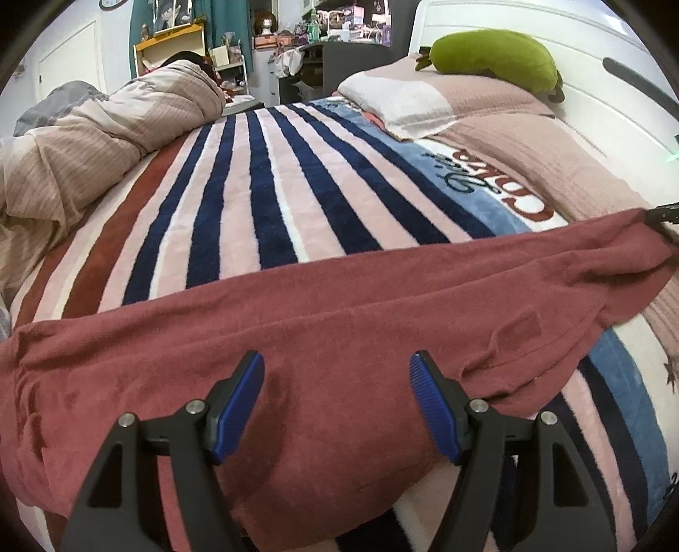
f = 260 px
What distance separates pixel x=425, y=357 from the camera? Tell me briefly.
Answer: Maybe 0.11 m.
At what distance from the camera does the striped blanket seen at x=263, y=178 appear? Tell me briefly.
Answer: Around 0.32 m.
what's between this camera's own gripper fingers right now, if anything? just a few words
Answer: nothing clearly gripped, fingers are open
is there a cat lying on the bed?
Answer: no, there's no cat on the bed.
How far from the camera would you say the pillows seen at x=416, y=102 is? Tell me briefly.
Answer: It's 0.42 m away.
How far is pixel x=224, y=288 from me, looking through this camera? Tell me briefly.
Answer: About 0.17 m.
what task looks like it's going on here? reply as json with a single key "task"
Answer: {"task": "spreading out or folding a piece of cloth on a bed"}
